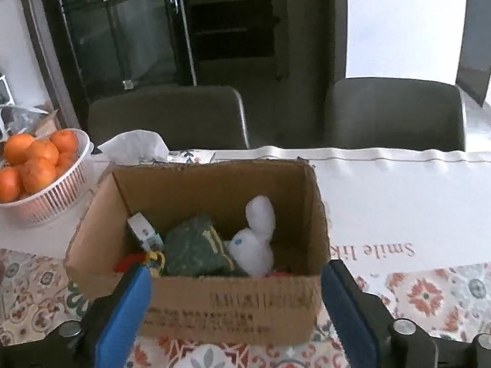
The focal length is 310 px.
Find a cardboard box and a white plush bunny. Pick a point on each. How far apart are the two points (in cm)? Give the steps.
Cardboard box: pixel (209, 309), depth ≈ 26.2 cm
White plush bunny: pixel (251, 250), depth ≈ 33.0 cm
Gap across the image ≈ 5.7 cm
Depth gap = 33.0 - 26.2 = 6.8 cm
Straight-line distance = √(gap across the image² + depth gap²) = √(5.7² + 6.8²) = 8.9 cm
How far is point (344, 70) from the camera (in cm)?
127.1
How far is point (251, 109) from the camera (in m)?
2.318
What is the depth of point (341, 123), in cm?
61.8
